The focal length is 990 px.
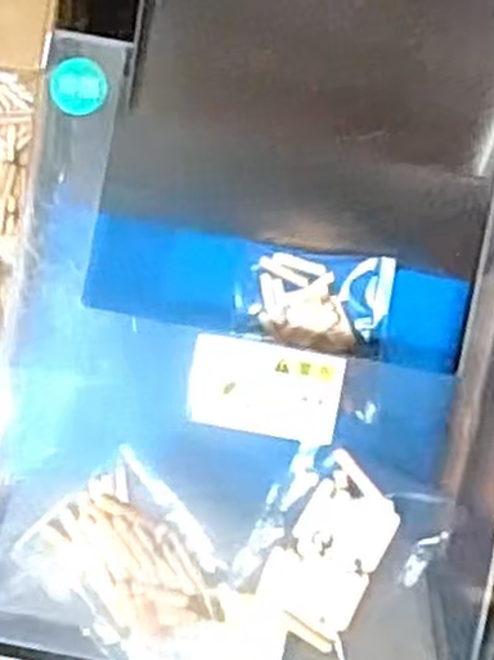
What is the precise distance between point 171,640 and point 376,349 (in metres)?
0.204

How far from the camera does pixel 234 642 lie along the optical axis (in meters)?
0.463

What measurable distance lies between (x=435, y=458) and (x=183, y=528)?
18.6cm

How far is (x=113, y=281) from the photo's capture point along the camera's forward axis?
55.9cm

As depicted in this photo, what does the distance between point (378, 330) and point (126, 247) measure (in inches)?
5.90

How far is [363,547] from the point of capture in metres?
0.453

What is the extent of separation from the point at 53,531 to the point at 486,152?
0.877 feet

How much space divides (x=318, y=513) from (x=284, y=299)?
150mm

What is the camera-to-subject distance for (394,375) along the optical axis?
56.9 cm

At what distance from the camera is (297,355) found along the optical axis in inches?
18.06

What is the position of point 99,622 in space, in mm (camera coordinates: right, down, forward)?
(-66, 132, 437)

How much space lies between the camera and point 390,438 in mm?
575

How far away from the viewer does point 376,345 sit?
569mm

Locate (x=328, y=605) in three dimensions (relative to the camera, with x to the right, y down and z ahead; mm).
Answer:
(37, 127, 457)

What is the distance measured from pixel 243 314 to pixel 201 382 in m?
0.115

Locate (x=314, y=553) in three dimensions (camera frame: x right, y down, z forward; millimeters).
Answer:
(31, 103, 454)

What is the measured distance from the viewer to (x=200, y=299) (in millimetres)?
566

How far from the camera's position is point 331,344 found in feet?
1.850
